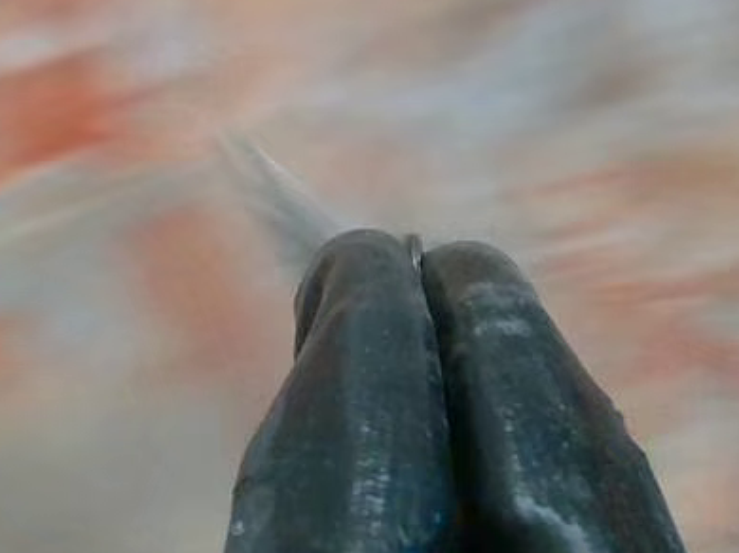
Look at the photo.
point [669, 305] distance from viewpoint:
41.5cm.
front-most of point [518, 112], point [169, 21]:
Point [169, 21].
point [404, 144] depth value:
26.7cm.
depth of point [116, 169]:
21.9cm.
measured depth of point [468, 99]:
27.4cm.
